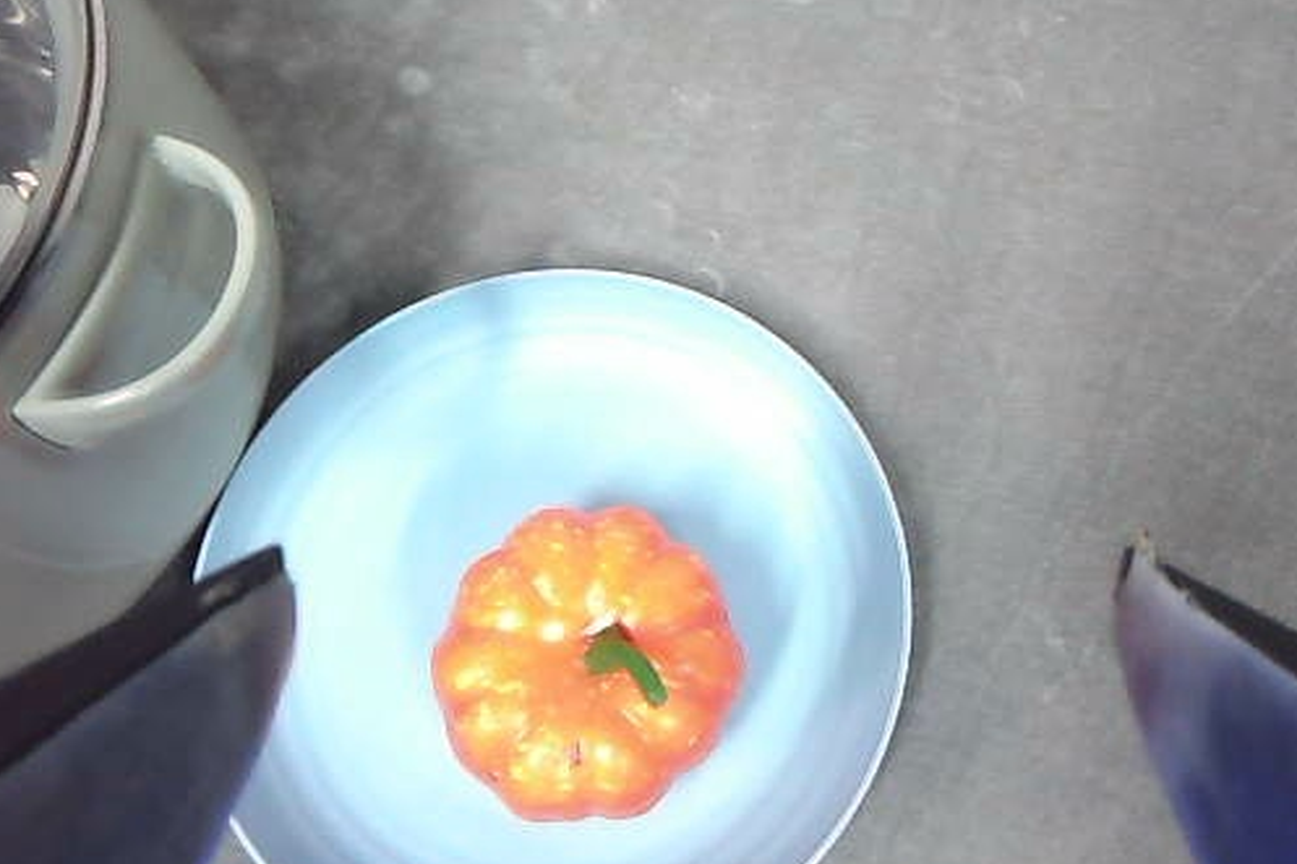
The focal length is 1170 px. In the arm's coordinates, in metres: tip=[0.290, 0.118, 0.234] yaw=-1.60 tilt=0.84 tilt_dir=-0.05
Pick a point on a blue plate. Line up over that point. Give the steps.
Blue plate: pixel (512, 395)
Spot straight below the gripper: (686, 781)
Offset right in the picture ≈ -0.056 m
Offset up in the picture ≈ 0.118 m
Picture right, in the arm's axes = (cos(yaw), sin(yaw)) = (cos(-1.60), sin(-1.60)) = (-0.029, -1.000)
Picture up, in the arm's axes = (-sin(yaw), cos(yaw)) = (1.000, -0.029)
Move = offset right × picture right + offset up × picture up = -0.056 × (-0.029, -1.000) + 0.118 × (1.000, -0.029) = (0.120, 0.053) m
Target = tip + move = (0.290, 0.118) + (0.120, 0.053) = (0.410, 0.171) m
Length of the move = √(0.120² + 0.053²) = 0.131 m
Lined up to begin with (within 0.02 m)? 0.131 ≥ 0.02, so no
